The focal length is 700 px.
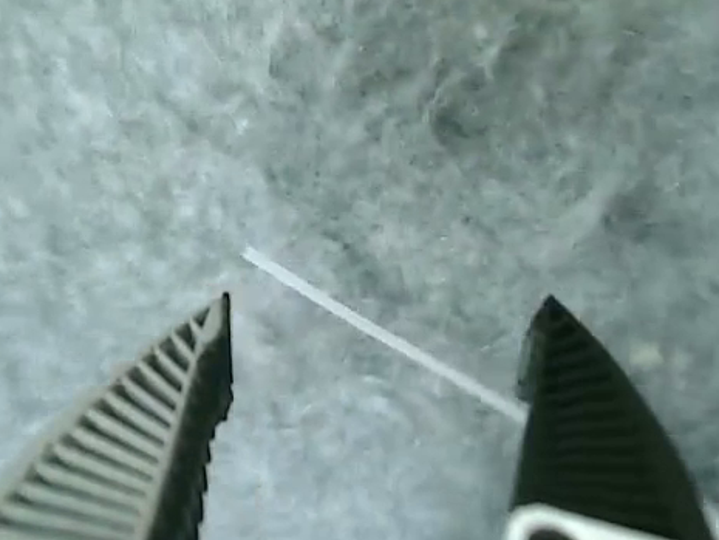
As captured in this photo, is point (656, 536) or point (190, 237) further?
point (190, 237)

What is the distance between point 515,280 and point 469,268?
0.012 meters

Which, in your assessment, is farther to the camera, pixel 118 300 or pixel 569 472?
pixel 118 300

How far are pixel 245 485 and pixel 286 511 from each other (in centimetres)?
1.4

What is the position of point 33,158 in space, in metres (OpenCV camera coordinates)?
(-0.086, -0.029, 0.178)

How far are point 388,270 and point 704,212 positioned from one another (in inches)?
2.95

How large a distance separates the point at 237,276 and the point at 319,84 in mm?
54

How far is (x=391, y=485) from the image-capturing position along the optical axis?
7.65 inches

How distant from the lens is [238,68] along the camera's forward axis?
6.66 inches

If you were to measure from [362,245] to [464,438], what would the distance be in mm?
58

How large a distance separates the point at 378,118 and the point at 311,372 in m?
0.069

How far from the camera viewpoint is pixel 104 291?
186 millimetres

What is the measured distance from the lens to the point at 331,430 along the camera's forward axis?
19.2cm

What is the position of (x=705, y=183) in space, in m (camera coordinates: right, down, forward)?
(0.080, -0.020, 0.169)

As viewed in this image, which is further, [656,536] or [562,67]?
[562,67]

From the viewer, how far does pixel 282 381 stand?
0.190 m

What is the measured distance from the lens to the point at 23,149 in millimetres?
177

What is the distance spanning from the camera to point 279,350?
0.187 m

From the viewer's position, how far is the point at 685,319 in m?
0.178

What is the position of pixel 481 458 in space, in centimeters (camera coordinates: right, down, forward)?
(3.2, 5.0, 19.0)

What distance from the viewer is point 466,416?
187 mm
